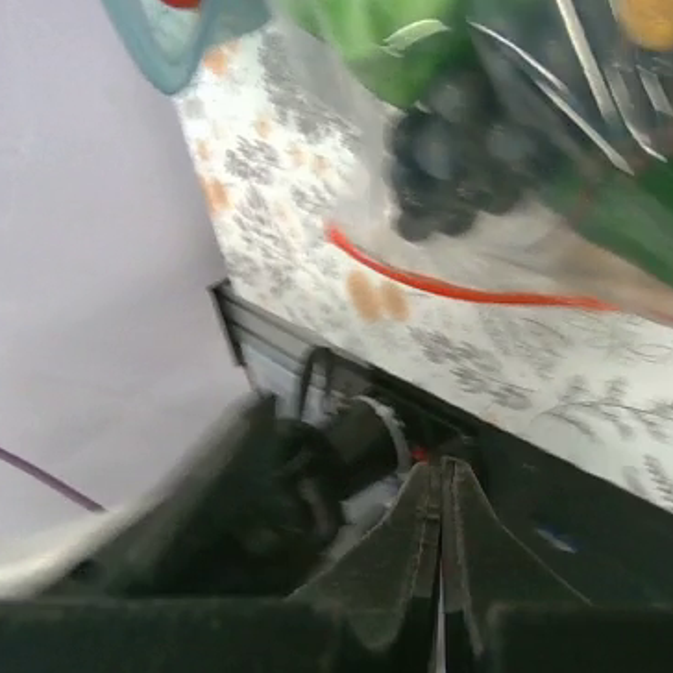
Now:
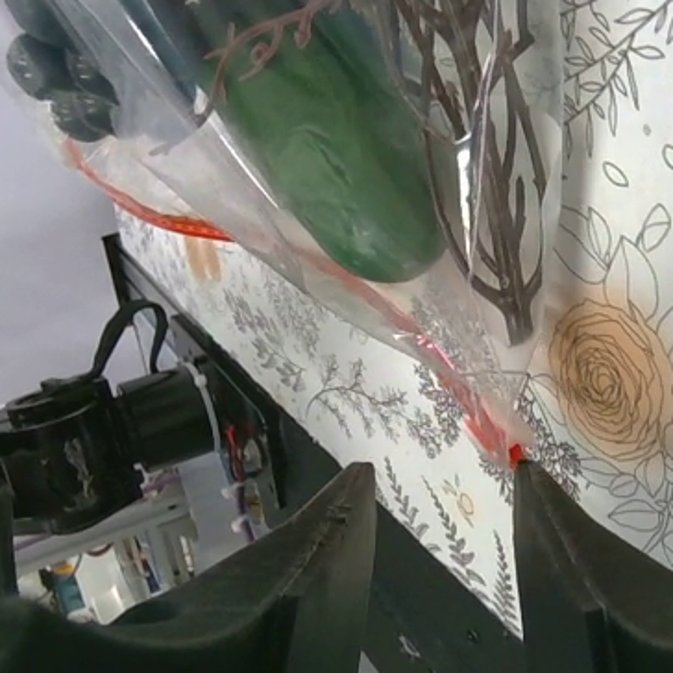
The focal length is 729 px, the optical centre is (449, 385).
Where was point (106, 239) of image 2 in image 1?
[214, 289]
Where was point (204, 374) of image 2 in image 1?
[386, 404]
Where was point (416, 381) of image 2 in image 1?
out of view
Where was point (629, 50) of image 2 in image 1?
out of view
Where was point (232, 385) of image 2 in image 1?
[419, 411]
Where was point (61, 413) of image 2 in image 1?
[283, 460]
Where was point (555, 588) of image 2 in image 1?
on the gripper
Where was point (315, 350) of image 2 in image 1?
[550, 373]
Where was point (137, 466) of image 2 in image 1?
[339, 496]
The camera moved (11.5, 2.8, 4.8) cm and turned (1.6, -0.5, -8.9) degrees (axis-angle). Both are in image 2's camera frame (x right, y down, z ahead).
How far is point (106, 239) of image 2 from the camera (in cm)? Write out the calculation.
Same point in image 1: (214, 289)
Lens distortion: small
Without the rotation = (214, 289) rotated by (-1.6, 0.5, 8.9) degrees = (238, 275)
Parallax in x = 238 - 106 = 132 px
Pixels from centre = 238 - 449 = -211 px
Depth = (focal length × move right - pixels from centre × move ahead) / parallax = (729 × 11.5 - (-211) × 4.8) / 132 = (8383.5 - (-1012.8)) / 132 = 9396.3 / 132 = 71.2 cm
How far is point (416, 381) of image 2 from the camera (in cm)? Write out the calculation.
Same point in image 1: out of view, so can't triangulate
Depth by eye ≈ 25.0 cm
